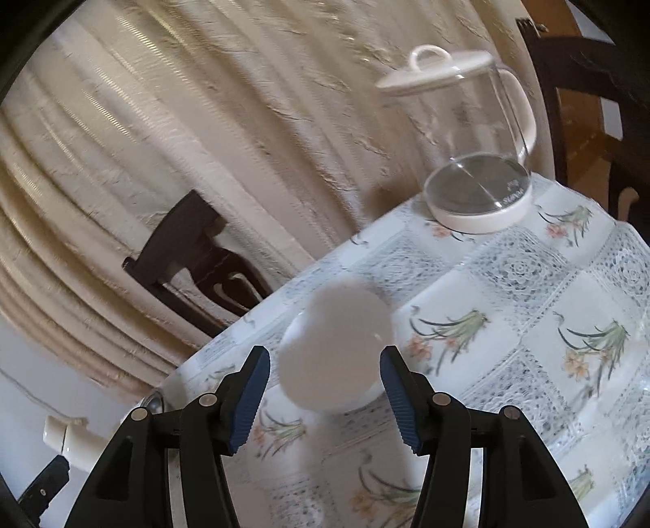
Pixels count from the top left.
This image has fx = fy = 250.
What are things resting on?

They are on a table covered with a floral, lace-patterned cloth.

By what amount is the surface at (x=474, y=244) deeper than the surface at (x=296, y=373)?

32mm.

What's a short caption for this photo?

Gripper reaching toward a white dish

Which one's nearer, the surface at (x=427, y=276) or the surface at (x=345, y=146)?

The surface at (x=427, y=276).

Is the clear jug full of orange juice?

No, it looks empty.

